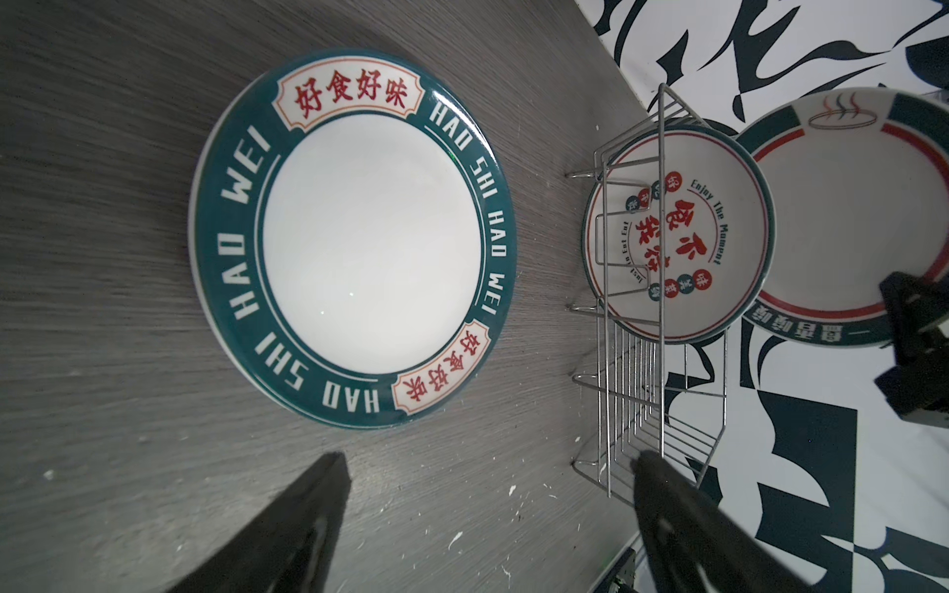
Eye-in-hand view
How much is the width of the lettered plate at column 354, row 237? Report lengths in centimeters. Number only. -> 20.0
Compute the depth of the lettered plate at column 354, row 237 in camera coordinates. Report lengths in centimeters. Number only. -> 19.5
